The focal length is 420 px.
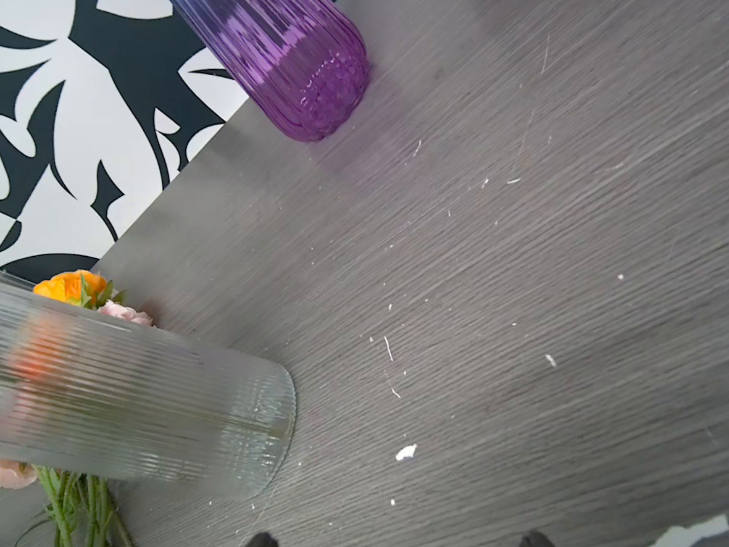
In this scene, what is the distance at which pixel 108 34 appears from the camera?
56.3 cm

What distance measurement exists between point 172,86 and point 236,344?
0.426m

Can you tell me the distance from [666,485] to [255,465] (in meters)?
0.202

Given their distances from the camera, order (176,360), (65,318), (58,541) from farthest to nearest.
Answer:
1. (58,541)
2. (176,360)
3. (65,318)

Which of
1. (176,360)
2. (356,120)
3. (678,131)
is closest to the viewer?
(678,131)

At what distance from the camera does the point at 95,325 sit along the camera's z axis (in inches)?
8.26

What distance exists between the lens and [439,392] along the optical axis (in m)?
0.190

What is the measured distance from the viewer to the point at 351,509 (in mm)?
197

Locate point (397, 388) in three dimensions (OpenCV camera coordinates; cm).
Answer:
(1.8, 5.6, 20.8)

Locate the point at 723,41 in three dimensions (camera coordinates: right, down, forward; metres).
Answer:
(0.150, -0.090, 0.166)

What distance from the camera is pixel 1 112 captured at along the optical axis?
63.2cm

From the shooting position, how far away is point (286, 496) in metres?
0.231

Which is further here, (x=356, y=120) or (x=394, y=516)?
(x=356, y=120)

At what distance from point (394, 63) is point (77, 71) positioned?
1.550 ft

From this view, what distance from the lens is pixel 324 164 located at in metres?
0.347

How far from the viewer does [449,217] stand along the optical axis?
23.2cm

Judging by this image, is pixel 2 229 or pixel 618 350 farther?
pixel 2 229

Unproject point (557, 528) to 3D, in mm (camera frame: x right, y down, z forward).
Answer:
(69, 85, 134)

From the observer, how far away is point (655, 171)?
16.3 cm

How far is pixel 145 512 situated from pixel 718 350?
1.236ft

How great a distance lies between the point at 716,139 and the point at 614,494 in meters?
0.132

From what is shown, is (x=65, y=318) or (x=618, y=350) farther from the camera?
(x=65, y=318)

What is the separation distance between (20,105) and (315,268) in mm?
569
